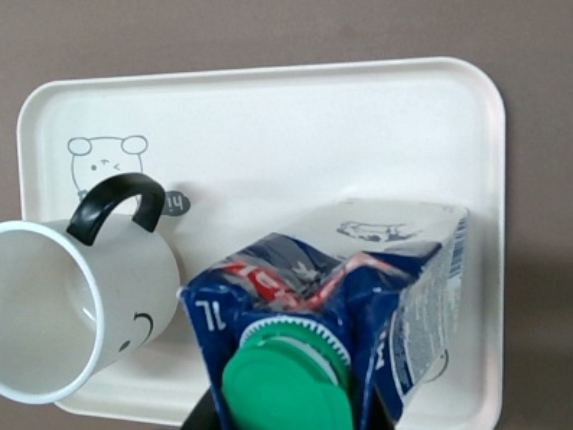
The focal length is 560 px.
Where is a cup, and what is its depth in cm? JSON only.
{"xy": [54, 299], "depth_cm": 34.8}
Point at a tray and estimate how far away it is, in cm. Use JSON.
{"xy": [250, 147], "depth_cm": 33.4}
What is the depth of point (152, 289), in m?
0.32
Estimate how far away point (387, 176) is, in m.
0.31
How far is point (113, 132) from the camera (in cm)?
35.8
